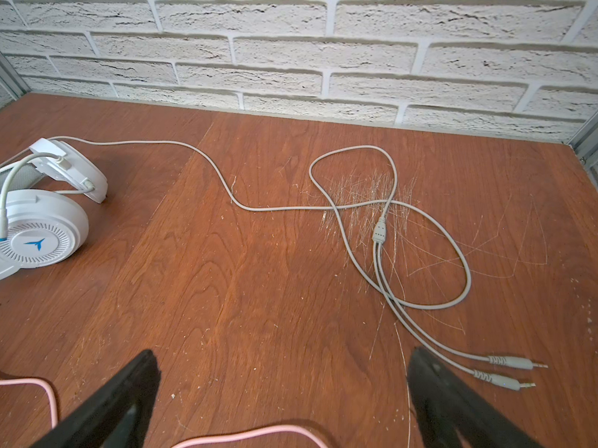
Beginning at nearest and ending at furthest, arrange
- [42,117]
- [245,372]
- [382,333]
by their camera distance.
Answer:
[245,372], [382,333], [42,117]

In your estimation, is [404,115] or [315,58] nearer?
[315,58]

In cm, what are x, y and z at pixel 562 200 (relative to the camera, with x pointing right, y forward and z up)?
(34.4, 35.7, 2.9)

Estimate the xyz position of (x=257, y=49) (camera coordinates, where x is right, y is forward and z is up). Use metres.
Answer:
(-0.075, 0.434, 0.290)

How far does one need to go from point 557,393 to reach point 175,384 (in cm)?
34.8

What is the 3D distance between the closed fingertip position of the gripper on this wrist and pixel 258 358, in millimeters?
180

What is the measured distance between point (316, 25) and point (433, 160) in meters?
0.270

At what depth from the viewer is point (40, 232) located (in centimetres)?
26.3

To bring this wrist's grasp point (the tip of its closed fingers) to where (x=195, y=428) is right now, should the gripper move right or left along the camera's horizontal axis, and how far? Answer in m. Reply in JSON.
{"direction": "left", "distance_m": 0.085}

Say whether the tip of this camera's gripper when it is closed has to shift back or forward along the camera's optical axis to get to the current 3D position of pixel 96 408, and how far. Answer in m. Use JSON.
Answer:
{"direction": "back", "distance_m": 0.033}

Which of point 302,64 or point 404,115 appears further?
point 404,115

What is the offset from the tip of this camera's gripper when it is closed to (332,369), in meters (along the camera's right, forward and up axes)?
(0.039, 0.154, -0.083)

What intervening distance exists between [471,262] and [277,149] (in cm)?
30.9

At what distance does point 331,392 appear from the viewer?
0.786ft

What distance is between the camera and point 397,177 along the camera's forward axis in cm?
38.4

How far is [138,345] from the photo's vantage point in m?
0.259

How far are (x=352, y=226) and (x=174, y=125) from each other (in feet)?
1.261

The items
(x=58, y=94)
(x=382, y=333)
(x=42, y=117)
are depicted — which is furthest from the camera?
(x=58, y=94)

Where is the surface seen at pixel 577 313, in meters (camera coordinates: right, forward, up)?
(0.281, 0.280, -0.084)

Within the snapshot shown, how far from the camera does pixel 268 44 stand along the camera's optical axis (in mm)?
425

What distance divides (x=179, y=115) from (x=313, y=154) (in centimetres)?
29.0

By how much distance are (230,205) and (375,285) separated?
0.715 ft

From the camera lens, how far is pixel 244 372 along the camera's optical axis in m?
0.247

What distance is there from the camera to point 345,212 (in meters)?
0.351

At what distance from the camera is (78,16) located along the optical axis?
1.458 feet

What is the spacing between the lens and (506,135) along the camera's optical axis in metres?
0.463
